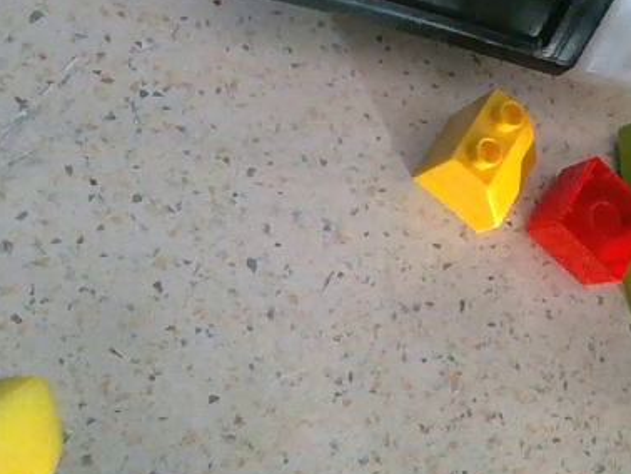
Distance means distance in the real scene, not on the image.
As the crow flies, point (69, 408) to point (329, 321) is 7.6 centimeters.
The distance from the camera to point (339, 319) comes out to 20.7 centimeters.
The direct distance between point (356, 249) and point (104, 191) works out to 7.9 centimeters.
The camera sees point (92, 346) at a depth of 18.6 centimeters.
